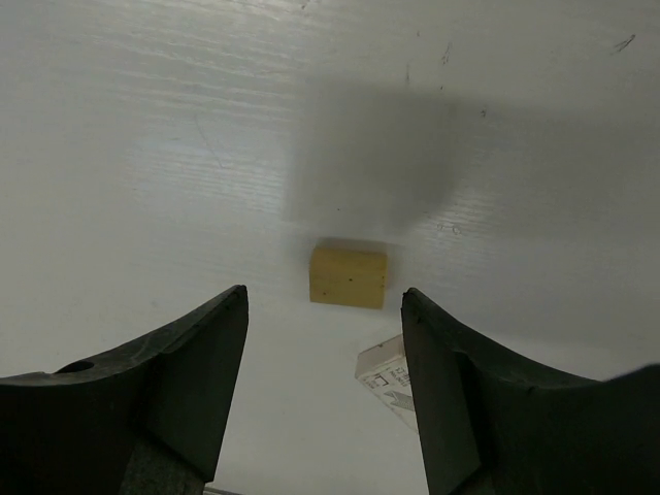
Tell me the distance from the viewpoint to the beige eraser at pixel (351, 275).
A) 27 centimetres
B) 17 centimetres
B) 17 centimetres

Estimate the camera's range to the white printed eraser at pixel (387, 380).
A) 10 centimetres
B) 19 centimetres
B) 19 centimetres

The beige eraser at pixel (351, 275) — how wide is it in reality? No need to be exact.
3 centimetres.

